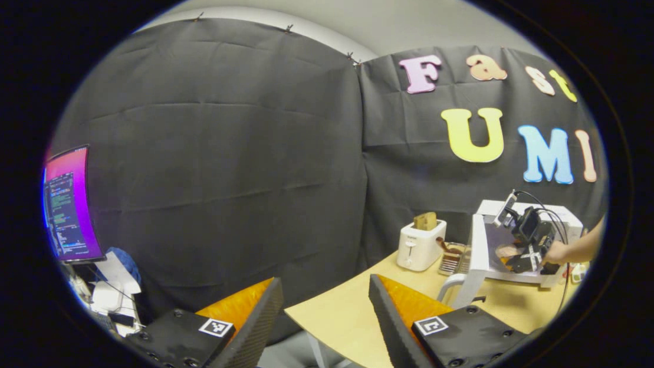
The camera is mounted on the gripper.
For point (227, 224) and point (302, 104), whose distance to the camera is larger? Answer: Point (302, 104) is more distant.
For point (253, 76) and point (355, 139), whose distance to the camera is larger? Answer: Point (355, 139) is more distant.
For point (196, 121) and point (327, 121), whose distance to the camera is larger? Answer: Point (327, 121) is more distant.
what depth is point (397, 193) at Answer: It's roughly 1029 millimetres from the lens.
